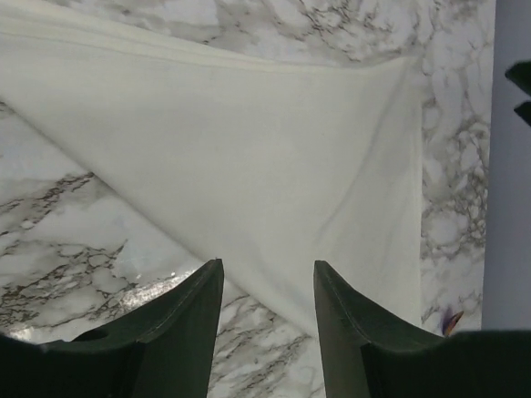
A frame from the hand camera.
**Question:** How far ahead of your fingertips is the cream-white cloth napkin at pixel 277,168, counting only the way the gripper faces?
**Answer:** approx. 6.7 inches

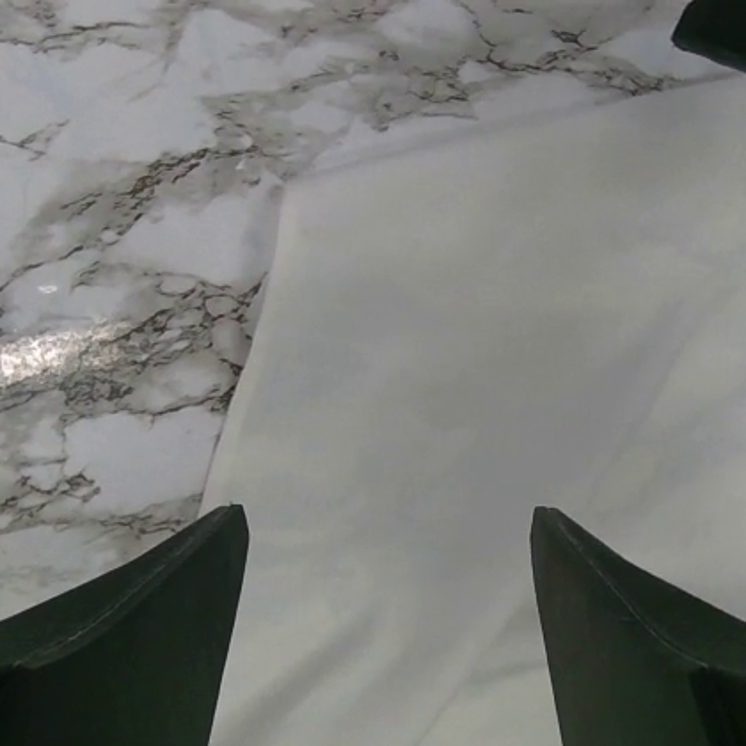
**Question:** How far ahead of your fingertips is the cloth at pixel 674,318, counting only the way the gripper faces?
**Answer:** approx. 7.7 inches

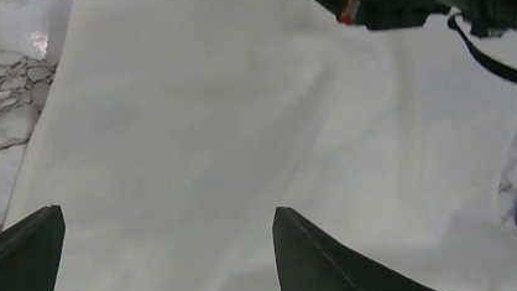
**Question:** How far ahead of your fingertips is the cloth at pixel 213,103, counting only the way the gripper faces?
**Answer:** approx. 6.3 inches

